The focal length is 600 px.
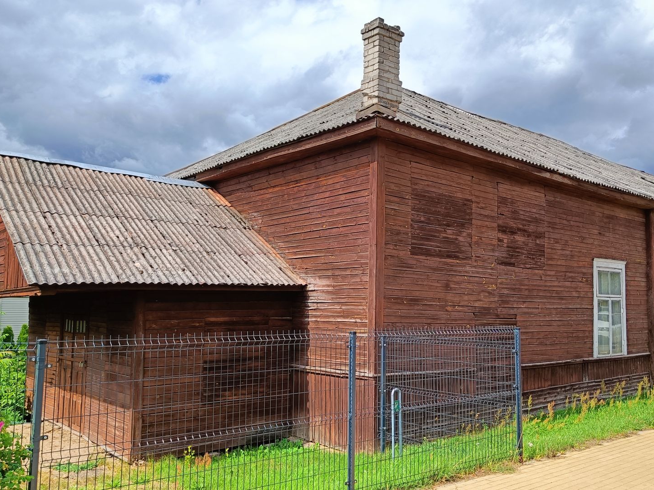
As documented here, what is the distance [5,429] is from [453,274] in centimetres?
694

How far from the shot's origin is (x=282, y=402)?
1059 cm

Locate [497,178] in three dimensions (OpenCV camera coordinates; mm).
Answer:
(3184, -1239, 11104)

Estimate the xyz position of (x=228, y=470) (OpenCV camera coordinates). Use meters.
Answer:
(-1.36, 3.13, 8.47)

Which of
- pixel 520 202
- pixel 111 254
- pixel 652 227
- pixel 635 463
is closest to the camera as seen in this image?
pixel 635 463

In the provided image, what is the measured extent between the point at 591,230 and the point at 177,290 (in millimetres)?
8985

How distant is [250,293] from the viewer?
10.4m

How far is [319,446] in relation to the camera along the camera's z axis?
964cm

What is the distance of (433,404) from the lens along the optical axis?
8695 mm

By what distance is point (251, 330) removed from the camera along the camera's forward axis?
33.9 ft

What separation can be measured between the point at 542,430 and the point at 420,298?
10.4ft

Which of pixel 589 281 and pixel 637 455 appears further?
pixel 589 281

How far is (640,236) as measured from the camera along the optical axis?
14513mm

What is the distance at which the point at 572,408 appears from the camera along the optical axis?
12.0 meters

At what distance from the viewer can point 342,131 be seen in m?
9.54

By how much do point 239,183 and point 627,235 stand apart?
9259 millimetres

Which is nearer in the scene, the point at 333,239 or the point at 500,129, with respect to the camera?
the point at 333,239

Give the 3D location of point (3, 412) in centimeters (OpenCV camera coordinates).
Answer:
(-467, 243, 908)

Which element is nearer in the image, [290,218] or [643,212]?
[290,218]

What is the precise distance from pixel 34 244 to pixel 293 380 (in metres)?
4.57

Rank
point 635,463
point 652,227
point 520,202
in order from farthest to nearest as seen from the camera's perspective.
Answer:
point 652,227 > point 520,202 > point 635,463

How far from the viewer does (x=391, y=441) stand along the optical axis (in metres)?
8.80

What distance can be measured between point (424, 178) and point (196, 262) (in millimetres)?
3985
